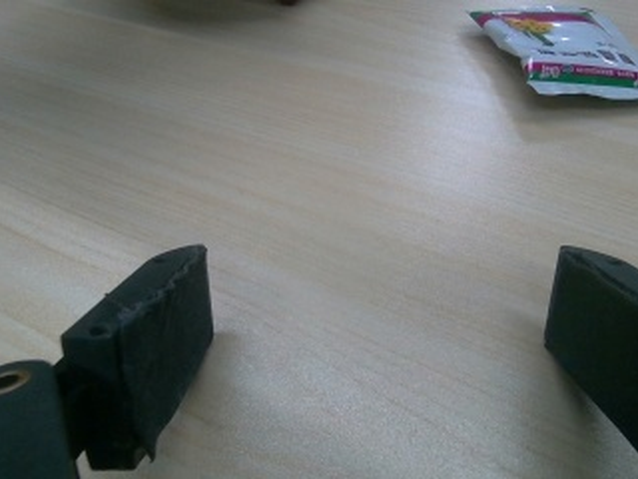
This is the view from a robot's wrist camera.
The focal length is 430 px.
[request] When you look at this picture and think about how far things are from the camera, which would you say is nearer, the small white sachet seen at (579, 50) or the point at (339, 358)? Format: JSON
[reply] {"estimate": "point at (339, 358)"}
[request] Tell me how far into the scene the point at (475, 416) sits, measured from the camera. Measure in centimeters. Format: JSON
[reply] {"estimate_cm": 8.9}
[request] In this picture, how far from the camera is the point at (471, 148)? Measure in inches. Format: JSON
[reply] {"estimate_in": 5.6}
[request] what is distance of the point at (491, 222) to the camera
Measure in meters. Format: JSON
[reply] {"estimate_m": 0.122}
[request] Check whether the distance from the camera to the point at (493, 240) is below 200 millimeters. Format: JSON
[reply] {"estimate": true}
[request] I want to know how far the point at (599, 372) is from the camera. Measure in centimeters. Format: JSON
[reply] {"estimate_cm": 7.1}
